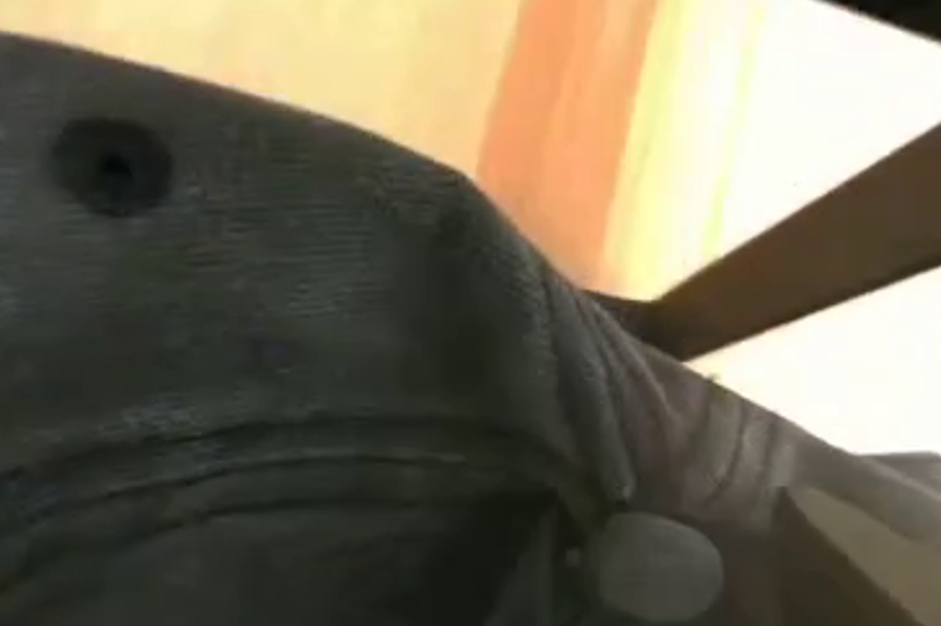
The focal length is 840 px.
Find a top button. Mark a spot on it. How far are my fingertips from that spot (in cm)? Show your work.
Where the fingertips would meet: at (672, 522), depth ~ 10.9 cm
Top button: at (115, 166), depth ~ 11.6 cm
Ahead = object depth - fingertip depth = 11.6 - 10.9 = 0.7 cm
Right of the fingertips ~ -7.7 cm
Down from the fingertips ~ -4.8 cm
Straight-line distance = sqrt(ahead**2 + right**2 + down**2) = sqrt(0.7**2 + (-7.7)**2 + (-4.8)**2) = 9.1 cm
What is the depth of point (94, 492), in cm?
11.8
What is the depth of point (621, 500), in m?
0.119
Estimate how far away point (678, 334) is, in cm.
15.0
